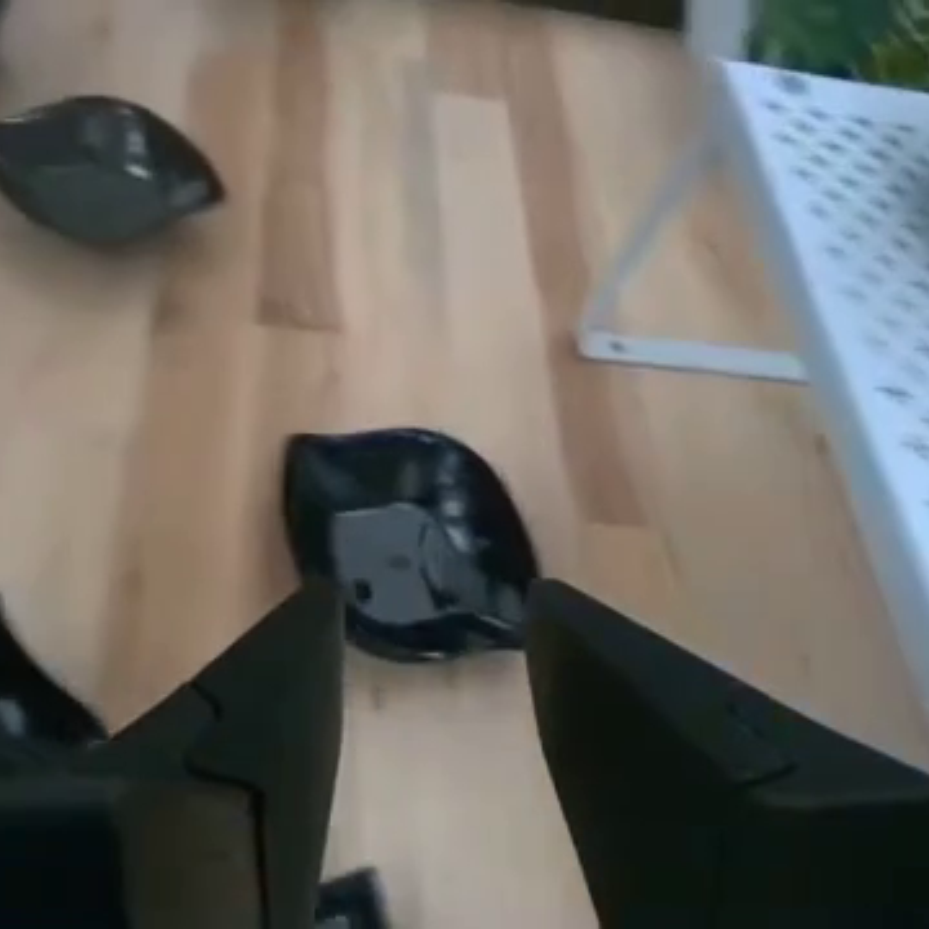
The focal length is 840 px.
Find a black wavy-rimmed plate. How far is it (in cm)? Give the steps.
Location: (101, 171)
Endpoints: (9, 198), (189, 141)
Apparent size = √((189 − 9)² + (198 − 141)²) = 189 px
True size ≈ 8.2 cm
Depth = focal length × true size / apparent size = 840 × 8.2 / 189 = 36.4 cm
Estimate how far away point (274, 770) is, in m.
0.064
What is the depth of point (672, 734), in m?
0.067
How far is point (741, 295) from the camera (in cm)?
42.4
